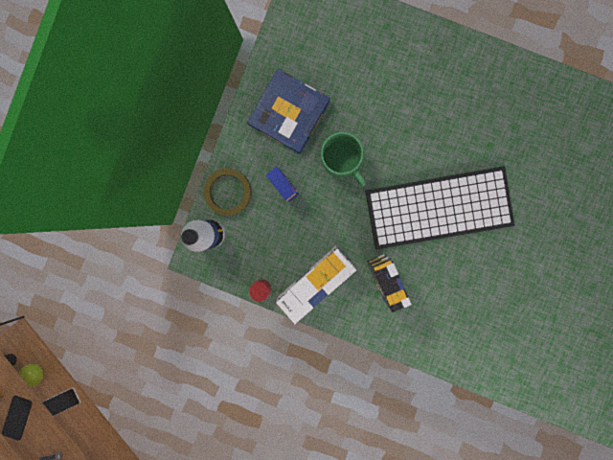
more distant: the box at <389, 283> or the point at <376, 403> - the point at <376, 403>
depth to the keyboard at <440, 208> - 111.3 centimeters
the bottle at <202, 235> camera range - 99.6 centimeters
the point at <565, 374> or the point at <397, 277> in front - the point at <397, 277>
the point at <70, 195> z-depth - 113.9 centimeters
range to the point at <430, 183> - 110.9 centimeters
